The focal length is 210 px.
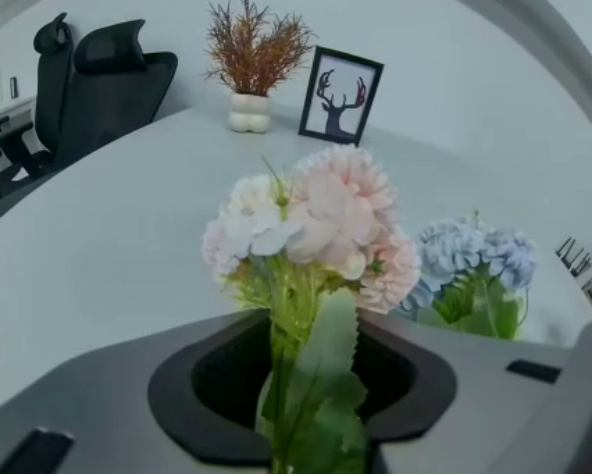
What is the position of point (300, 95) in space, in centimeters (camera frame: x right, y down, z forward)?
(1.5, -48.2, 61.7)

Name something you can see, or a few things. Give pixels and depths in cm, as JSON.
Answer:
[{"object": "white pot", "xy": [250, 114], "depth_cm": 38.0}]

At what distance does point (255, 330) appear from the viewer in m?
0.091

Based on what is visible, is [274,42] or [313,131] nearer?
[274,42]

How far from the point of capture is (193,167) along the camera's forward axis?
10.59 inches

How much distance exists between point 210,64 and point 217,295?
0.804m

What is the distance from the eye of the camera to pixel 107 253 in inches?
5.86

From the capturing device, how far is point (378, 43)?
486 millimetres

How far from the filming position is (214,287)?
0.155 m

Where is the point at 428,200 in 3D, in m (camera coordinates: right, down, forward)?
(0.244, -0.062, 0.341)

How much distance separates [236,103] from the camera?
0.358 m

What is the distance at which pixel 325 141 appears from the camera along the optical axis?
464mm

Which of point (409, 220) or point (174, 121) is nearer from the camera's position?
point (409, 220)

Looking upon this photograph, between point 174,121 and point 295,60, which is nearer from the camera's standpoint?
point 295,60

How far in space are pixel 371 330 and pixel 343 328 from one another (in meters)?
0.013

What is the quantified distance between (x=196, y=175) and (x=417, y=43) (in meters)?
0.798

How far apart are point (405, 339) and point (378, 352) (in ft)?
0.038

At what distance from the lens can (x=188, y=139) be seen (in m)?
0.332
